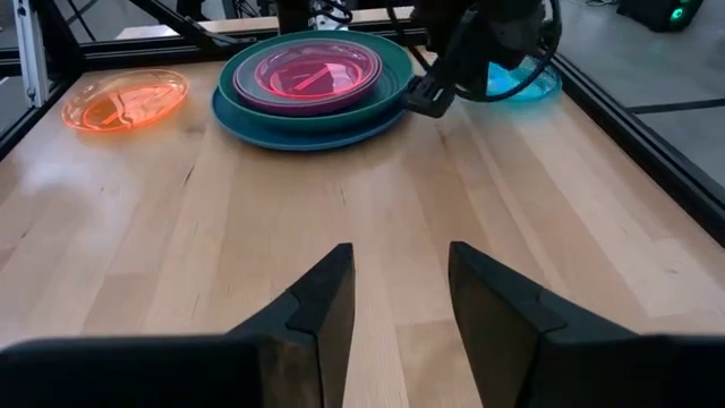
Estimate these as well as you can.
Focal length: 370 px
Operator: Is the spot at (614, 69) nearer the camera than the spot at (645, 331), or is it the reverse? Reply in plain English.
Robot: That would be the spot at (645, 331).
Operator: What distance is the spot at (628, 302) from the camera at? Reply in plain English.
Robot: I'd say 28.2 cm.
Operator: From the camera, how far is the spot at (121, 252)? Reply in plain English.
Robot: Its depth is about 32.9 cm.
Operator: Which one is less deep in the scene, the spot at (241, 36) or the spot at (221, 254)? Reply in plain English.
Robot: The spot at (221, 254) is nearer.
Operator: From the camera, how far is the spot at (125, 325)? Reply in plain English.
Robot: Looks like 27.9 cm.
